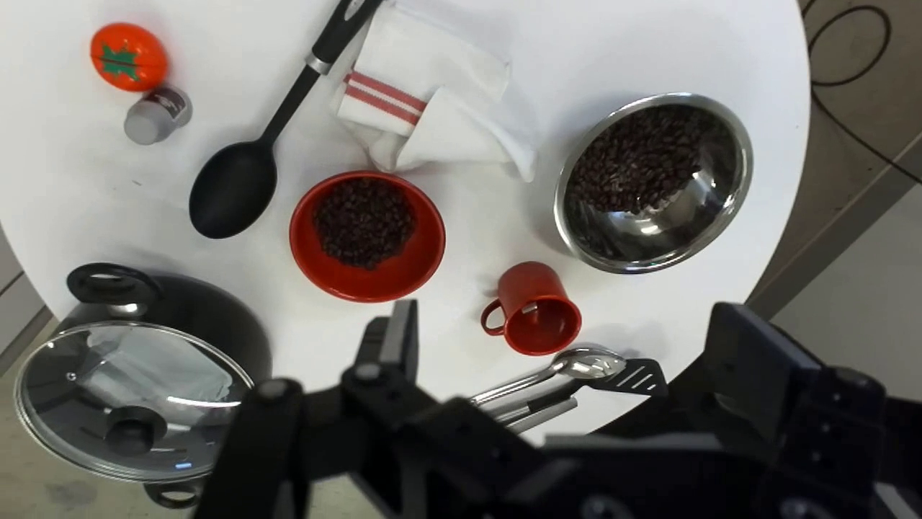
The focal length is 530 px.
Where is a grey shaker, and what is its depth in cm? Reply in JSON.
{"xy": [148, 125], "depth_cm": 47.7}
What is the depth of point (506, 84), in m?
0.510
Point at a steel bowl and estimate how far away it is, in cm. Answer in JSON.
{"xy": [648, 248], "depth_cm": 61.8}
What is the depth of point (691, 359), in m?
0.754
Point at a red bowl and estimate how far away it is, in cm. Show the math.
Pixel: (425, 253)
Edges: (289, 237), (445, 237)
Size in the image = 445 - 289 = 156 px
Physical size ≈ 16.3 cm
Distance = focal length * physical size / size in the image = 530 * 16.3 / 156 = 55.4 cm
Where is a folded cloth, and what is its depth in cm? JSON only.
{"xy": [432, 65], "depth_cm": 50.4}
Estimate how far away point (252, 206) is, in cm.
55.6
